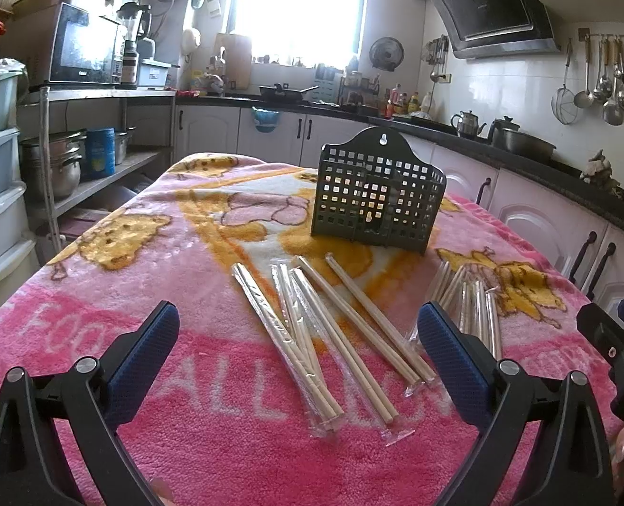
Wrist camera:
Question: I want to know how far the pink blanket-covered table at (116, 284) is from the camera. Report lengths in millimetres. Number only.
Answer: 241

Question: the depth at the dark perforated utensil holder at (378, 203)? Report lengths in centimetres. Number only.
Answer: 38.5

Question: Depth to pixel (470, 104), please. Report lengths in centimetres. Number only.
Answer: 145.5

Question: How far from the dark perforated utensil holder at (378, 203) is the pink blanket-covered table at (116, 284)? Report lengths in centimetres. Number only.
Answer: 33.2

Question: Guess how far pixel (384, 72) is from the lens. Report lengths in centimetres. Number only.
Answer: 198.4

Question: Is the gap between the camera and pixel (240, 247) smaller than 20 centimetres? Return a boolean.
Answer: false

